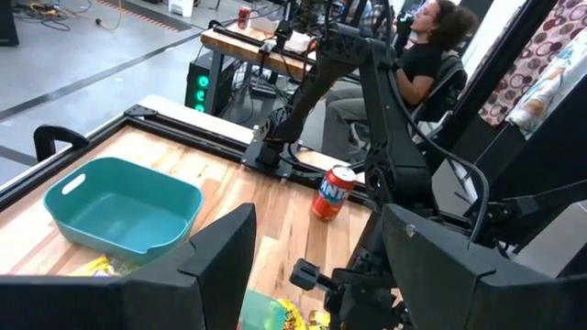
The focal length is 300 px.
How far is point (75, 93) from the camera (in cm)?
232.8
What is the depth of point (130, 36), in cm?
363.3
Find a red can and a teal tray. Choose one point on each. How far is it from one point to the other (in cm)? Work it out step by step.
Red can: at (337, 184), depth ≈ 62.0 cm
Teal tray: at (123, 209), depth ≈ 53.4 cm
Difference in the image plane ≈ 40.0 cm
Depth difference = 62.0 - 53.4 = 8.6 cm
Straight-line distance = √(difference in the image plane² + depth difference²) = √(40.0² + 8.6²) = 40.9 cm
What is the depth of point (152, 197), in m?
0.552
